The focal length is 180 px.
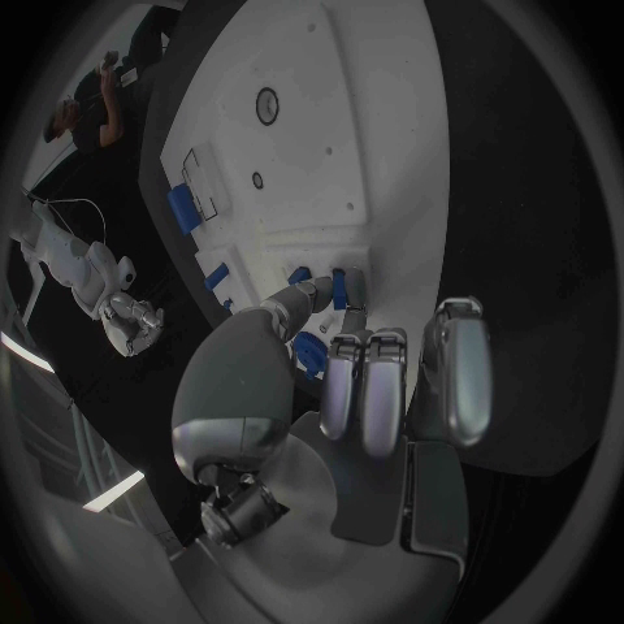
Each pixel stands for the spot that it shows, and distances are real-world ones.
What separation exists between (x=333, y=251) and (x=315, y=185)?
40mm

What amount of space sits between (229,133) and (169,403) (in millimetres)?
1368

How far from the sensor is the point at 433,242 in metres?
0.090

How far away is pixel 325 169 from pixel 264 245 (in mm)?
103

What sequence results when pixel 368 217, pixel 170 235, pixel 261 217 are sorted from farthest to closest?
pixel 170 235 > pixel 261 217 > pixel 368 217

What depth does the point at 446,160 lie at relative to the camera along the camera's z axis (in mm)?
61

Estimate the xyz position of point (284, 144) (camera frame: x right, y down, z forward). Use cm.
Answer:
(-2.0, -9.0, 9.7)

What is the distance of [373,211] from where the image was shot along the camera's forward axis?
3.99 inches

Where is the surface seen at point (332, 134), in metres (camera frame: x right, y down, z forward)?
(0.010, -0.080, 0.080)

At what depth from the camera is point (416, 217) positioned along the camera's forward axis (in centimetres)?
8.9

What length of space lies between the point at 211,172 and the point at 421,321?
229 millimetres

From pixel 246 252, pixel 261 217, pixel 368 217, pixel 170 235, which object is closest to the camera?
pixel 368 217

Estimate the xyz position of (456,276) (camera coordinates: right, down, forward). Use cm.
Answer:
(9.7, -2.0, 9.6)

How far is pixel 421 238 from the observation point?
0.093m

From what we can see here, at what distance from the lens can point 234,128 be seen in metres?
0.106

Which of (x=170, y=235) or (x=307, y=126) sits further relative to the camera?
(x=170, y=235)

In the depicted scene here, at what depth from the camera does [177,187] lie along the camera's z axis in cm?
18.0

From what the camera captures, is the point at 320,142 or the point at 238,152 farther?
the point at 238,152

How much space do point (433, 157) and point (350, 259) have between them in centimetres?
7.6

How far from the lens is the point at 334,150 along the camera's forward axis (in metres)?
0.085

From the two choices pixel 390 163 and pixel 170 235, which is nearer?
pixel 390 163

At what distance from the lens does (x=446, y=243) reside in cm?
9.0
